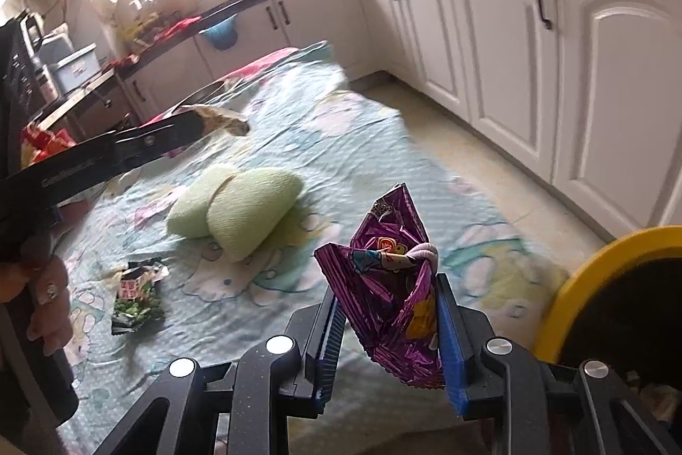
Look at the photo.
Suppose a bug flipped the camera feed horizontally. Would the purple foil wrapper then show up to the left or right of the green snack packet located at x=137, y=301? -> left
After a quarter turn to the left, which edge would the yellow-rimmed trash bin located at x=643, y=296 be closer to, the top or bottom? -> top
If I want to set a napkin beside the green snack packet located at x=137, y=301 on the side away from the purple foil wrapper, which side of the green snack packet located at x=137, y=301 is that in the image, left or right? -> left
With depth measured from the camera, does `depth(the purple foil wrapper) > depth(the green snack packet located at x=137, y=301)` hold? -> no
